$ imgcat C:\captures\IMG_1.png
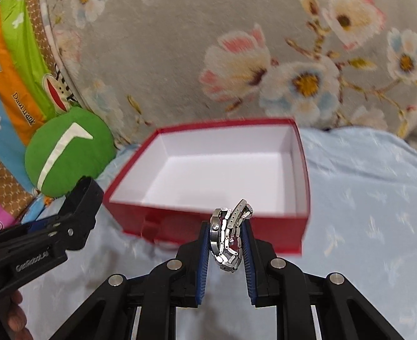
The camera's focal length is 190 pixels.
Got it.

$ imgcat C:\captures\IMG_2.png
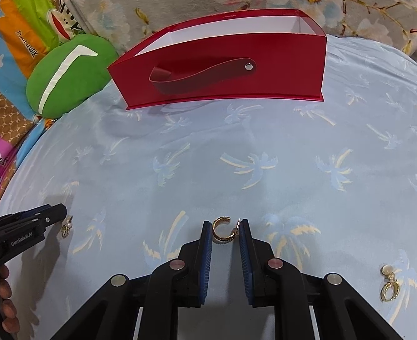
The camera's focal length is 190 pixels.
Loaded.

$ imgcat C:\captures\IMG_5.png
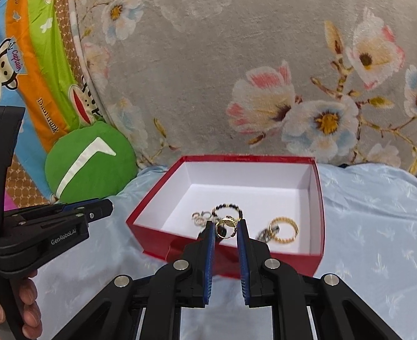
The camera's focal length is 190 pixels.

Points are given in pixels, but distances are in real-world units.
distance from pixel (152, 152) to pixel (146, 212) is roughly 32.4 centimeters
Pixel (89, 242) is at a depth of 40.0 centimeters.
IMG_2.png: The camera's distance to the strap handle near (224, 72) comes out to 22.0 centimeters.
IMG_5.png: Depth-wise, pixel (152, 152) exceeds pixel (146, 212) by 28.1 centimeters.
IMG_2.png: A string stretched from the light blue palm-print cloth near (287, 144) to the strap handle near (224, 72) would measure 12.0 centimeters.
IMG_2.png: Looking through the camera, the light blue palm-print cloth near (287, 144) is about 17.4 centimeters away.
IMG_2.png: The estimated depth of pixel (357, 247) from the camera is 9.5 centimeters.
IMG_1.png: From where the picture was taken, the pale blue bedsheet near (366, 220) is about 24.5 centimeters away.
